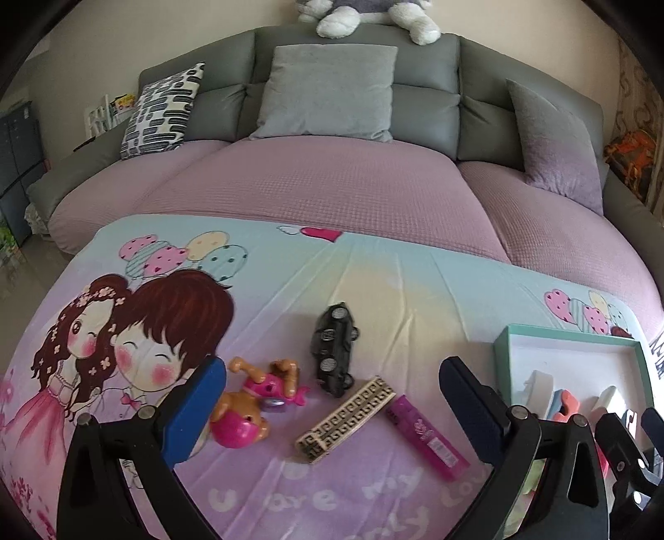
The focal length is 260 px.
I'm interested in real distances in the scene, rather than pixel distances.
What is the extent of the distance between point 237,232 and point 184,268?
88 mm

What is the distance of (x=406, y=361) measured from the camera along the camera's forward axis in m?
0.200

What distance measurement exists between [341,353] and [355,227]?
0.211m

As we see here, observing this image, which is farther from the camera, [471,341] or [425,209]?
[425,209]

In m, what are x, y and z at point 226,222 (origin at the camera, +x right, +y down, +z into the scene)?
(-0.151, -0.092, 0.341)

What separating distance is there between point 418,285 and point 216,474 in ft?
0.833

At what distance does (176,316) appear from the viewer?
220mm

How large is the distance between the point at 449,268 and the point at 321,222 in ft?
0.608

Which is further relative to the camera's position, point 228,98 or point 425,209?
point 228,98

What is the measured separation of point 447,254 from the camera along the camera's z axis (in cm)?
29.8

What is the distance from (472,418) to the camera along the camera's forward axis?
0.243ft

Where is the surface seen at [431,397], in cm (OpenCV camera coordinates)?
(8.0, 8.8, 17.8)

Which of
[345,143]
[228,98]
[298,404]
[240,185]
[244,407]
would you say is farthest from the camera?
[228,98]

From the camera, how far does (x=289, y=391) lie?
16.4cm

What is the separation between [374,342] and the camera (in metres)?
0.212

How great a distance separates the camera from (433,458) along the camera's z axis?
0.458 feet

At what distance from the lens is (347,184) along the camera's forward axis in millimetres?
424
